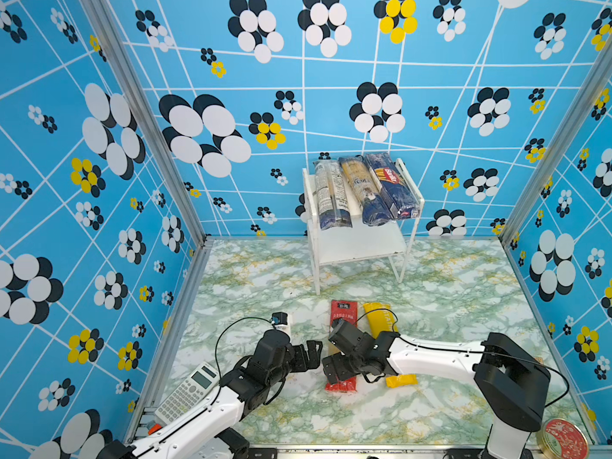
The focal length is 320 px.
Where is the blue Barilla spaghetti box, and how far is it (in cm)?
(392, 182), 83.1 cm
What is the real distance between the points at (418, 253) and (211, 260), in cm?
76.1
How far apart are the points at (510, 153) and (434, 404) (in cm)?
79.1
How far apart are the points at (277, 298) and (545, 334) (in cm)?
87.4
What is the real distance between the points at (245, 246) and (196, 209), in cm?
21.9
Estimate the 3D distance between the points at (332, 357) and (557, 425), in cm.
56.8
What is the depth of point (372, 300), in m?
1.053
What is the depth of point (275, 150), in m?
1.001
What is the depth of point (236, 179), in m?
1.072
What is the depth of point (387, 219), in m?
0.772
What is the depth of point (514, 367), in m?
0.517
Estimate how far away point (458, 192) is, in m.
1.114
